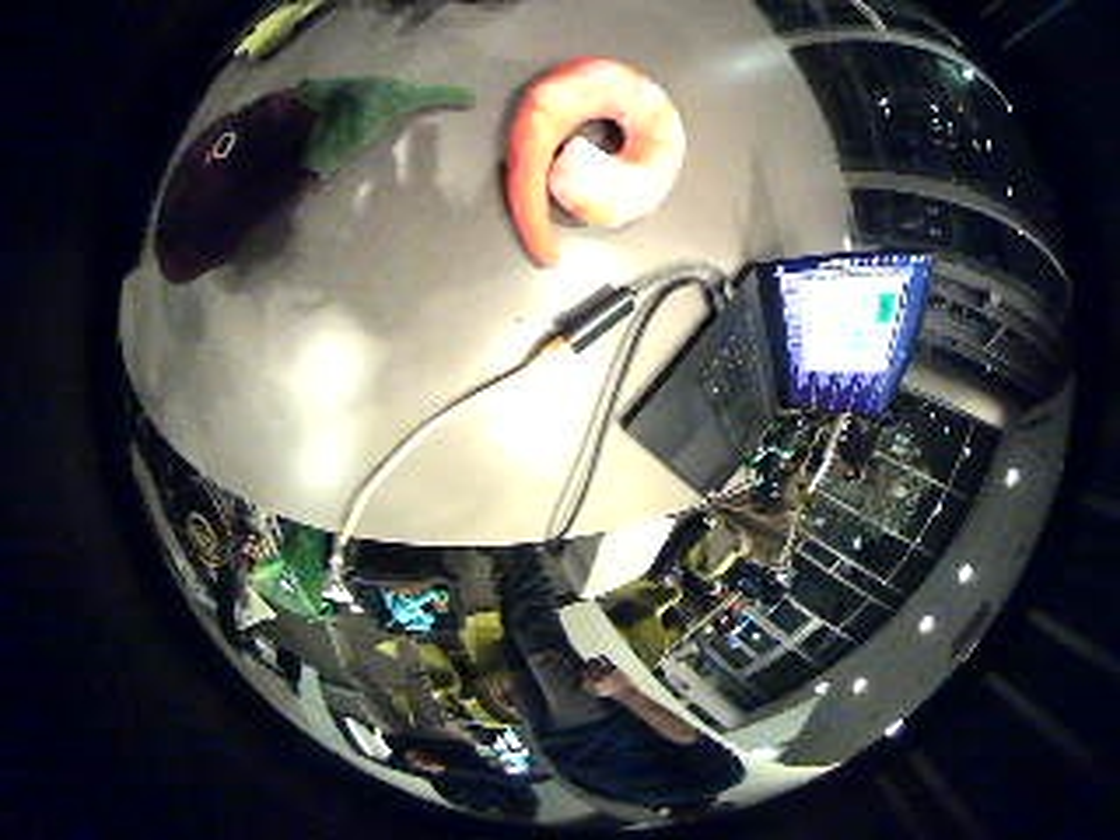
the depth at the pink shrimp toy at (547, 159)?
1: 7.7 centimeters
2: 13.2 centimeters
2
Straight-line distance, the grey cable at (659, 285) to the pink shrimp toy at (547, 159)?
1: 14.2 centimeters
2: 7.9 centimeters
1
